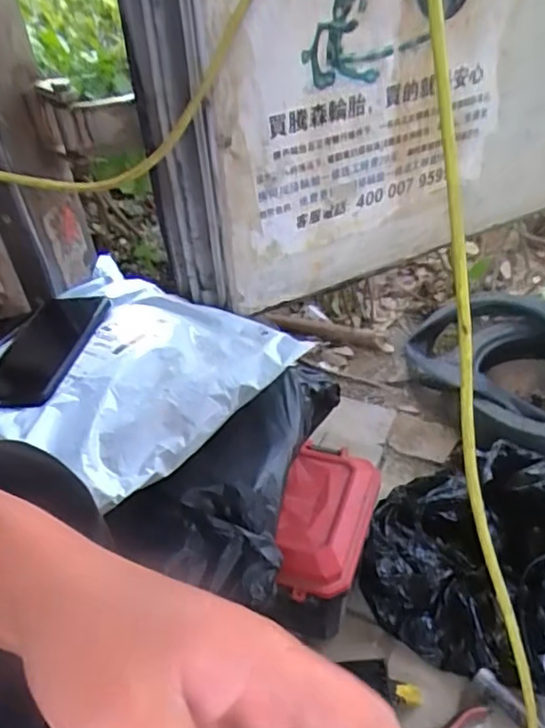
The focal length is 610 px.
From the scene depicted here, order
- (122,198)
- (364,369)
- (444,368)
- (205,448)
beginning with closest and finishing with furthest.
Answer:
(205,448) < (444,368) < (364,369) < (122,198)

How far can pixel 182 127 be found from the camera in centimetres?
57.5

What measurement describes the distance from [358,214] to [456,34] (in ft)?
0.630

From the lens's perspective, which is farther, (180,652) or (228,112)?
(228,112)

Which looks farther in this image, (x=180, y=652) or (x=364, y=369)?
(x=364, y=369)

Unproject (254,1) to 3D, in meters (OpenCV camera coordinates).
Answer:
(-0.014, -0.290, 0.530)

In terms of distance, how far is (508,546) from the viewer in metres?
0.759

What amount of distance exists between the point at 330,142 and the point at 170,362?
27.7cm

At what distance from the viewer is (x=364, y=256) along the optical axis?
733 millimetres

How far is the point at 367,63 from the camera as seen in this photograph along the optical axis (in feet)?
2.020

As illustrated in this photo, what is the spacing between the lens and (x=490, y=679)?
658mm

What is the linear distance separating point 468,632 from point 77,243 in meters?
0.644

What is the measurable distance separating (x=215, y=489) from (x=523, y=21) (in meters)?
0.597

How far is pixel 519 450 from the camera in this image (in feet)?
2.701

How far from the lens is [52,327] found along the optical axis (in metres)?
0.728

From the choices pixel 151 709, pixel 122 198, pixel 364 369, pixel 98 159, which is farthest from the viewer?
pixel 122 198

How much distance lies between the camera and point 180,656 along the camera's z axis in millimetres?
170

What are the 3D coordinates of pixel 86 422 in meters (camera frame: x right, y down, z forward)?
(-0.153, 0.049, 0.503)

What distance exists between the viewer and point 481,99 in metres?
0.708

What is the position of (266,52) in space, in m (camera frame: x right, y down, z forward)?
(-0.005, -0.263, 0.554)

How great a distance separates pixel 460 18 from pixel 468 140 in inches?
4.89

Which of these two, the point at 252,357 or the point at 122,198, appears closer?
the point at 252,357

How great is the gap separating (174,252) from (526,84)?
446mm
